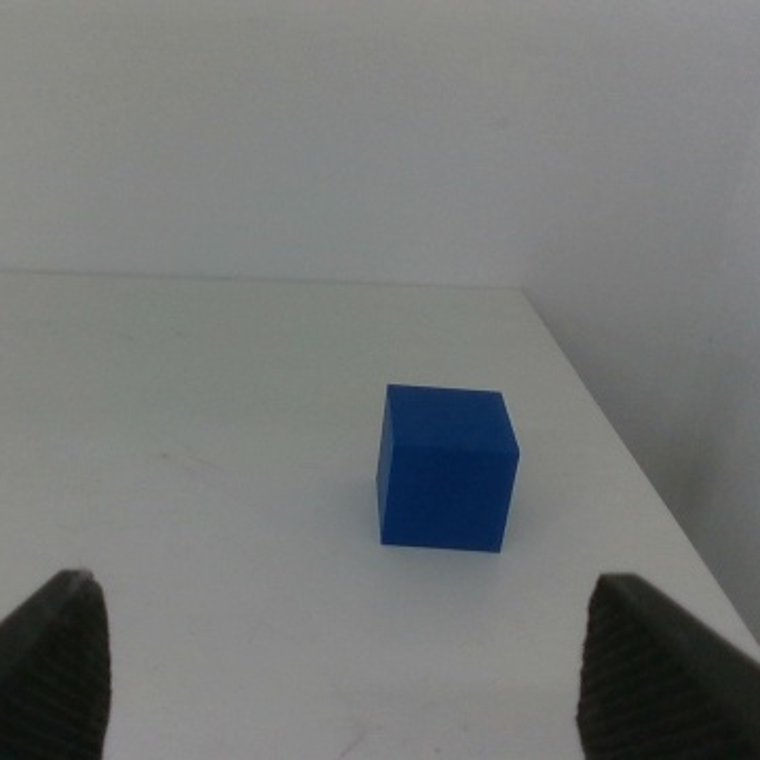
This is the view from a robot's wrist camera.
**Question:** The small solid deep-blue cube is on the left or the right of the end effector? Reply in plain English.
**Answer:** Right, I think.

**Question:** Along the gripper's forward direction, how far do the fingertips have left to the small solid deep-blue cube? No need to be exact. Reply in plain English.
**Answer:** Roughly 24 cm ahead of the tips.

